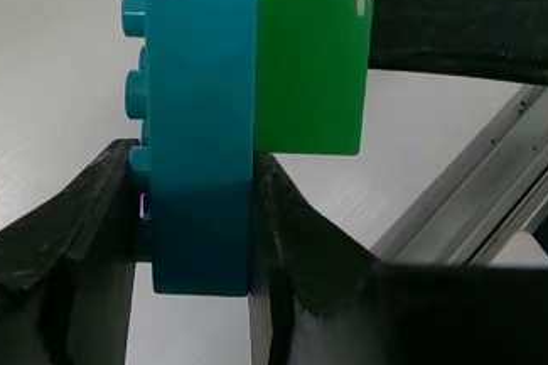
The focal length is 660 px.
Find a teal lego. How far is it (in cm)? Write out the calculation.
Pixel: (199, 134)
Opposite edges: (142, 122), (253, 122)
Apparent span = 253 - 142 = 111 px
Actual span ≈ 2.0 cm
Distance = focal length · actual span / apparent span = 660 · 2.0 / 111 = 11.9 cm
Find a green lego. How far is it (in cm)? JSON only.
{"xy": [312, 53], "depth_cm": 11.5}
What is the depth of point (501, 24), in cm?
13.2
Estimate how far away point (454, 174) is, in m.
0.457
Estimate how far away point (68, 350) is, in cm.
7.6
